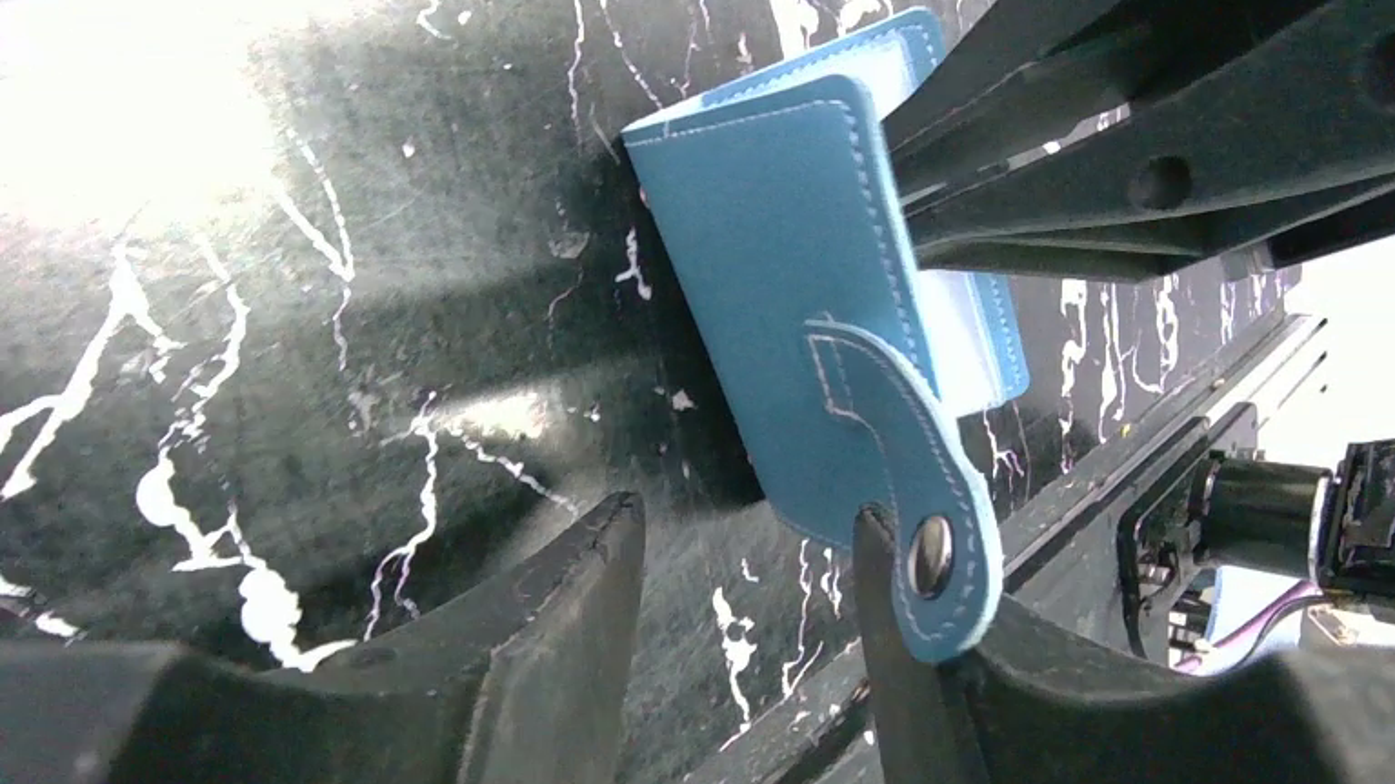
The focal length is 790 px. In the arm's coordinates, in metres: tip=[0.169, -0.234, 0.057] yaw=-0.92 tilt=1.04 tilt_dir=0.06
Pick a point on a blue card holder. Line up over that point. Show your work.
Blue card holder: at (864, 350)
Where the gripper would land: (606, 486)
Error right in the image ≈ 0.014 m
Error up in the image ≈ 0.031 m
Image right, in the arm's axes = (cos(yaw), sin(yaw)) = (cos(-0.92), sin(-0.92)) = (0.606, -0.796)
Image up, in the arm's axes = (-sin(yaw), cos(yaw)) = (0.796, 0.606)
Move = error right · image right + error up · image up = 0.014 · (0.606, -0.796) + 0.031 · (0.796, 0.606) = (0.033, 0.008) m
Goal = tip + move = (0.169, -0.234) + (0.033, 0.008) = (0.202, -0.226) m
Length of the move = √(0.033² + 0.008²) = 0.034 m
Lined up already (within 0.02 m)? 0.034 ≥ 0.02, so no
